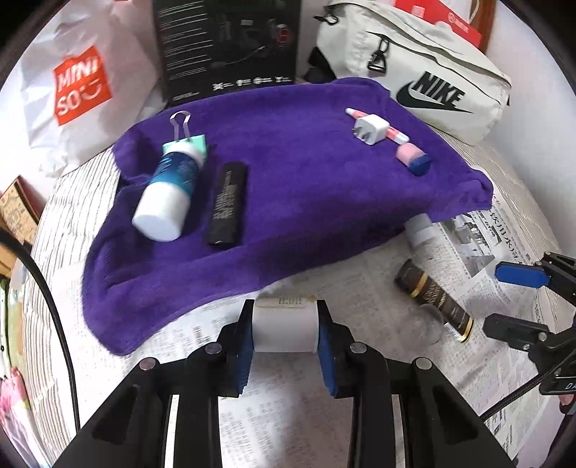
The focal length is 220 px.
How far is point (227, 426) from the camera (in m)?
0.093
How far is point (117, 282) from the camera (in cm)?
9.6
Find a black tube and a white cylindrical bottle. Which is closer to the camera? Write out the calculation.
Black tube: at (227, 205), depth: about 14.8 cm
White cylindrical bottle: at (284, 329), depth: about 9.7 cm
Comparison: 9.7 < 14.8
Answer: white cylindrical bottle
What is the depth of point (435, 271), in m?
0.146
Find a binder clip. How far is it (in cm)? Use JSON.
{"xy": [185, 131], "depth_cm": 17.0}
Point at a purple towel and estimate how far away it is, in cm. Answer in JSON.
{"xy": [288, 173], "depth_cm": 18.0}
